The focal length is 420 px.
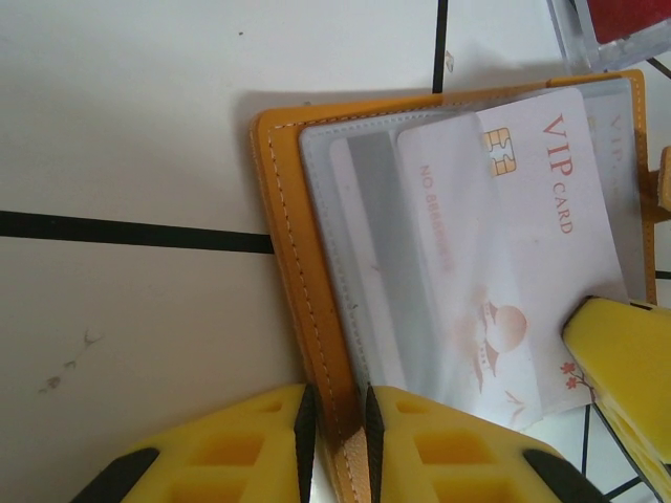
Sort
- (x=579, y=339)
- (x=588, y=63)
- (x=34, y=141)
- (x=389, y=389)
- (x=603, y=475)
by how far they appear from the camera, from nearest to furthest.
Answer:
1. (x=34, y=141)
2. (x=389, y=389)
3. (x=579, y=339)
4. (x=588, y=63)
5. (x=603, y=475)

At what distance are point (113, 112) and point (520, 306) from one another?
0.106m

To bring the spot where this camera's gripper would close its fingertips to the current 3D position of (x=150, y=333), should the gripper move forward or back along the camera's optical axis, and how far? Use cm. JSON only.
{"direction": "back", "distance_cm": 1.7}

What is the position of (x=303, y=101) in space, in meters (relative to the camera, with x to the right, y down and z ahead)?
(-0.007, -0.034, 0.092)

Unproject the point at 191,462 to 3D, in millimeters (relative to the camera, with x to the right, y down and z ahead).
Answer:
(-22, 32, 62)

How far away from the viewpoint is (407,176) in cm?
9.8

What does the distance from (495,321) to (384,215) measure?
0.144 ft

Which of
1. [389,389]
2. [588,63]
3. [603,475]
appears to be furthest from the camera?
[603,475]

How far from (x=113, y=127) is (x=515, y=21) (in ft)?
0.419

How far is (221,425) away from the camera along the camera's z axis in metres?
0.071

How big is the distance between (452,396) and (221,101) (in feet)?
0.290

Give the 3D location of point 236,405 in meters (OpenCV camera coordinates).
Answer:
(-0.020, 0.032, 0.086)

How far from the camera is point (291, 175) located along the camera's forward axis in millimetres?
85

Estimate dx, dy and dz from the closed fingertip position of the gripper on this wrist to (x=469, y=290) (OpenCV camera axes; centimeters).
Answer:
(3.3, -2.5, 1.2)

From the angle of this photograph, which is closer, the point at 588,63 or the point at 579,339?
the point at 579,339

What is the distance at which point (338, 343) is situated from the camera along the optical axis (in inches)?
3.63

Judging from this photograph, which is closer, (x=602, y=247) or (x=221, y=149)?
(x=221, y=149)

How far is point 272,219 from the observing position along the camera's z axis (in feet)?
0.279

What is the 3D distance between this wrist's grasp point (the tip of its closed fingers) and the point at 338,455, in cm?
1.2

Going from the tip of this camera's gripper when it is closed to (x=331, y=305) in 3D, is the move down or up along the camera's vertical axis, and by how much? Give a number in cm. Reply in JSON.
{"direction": "up", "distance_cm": 2.3}

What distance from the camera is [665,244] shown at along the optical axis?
0.209 meters

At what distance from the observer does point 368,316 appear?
0.094 meters

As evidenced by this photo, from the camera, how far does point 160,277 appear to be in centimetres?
7.7

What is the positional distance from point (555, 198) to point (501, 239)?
0.063 ft

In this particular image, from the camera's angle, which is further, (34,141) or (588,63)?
(588,63)

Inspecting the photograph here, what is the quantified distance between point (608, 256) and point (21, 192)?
0.141 m

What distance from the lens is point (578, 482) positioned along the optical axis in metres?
0.055
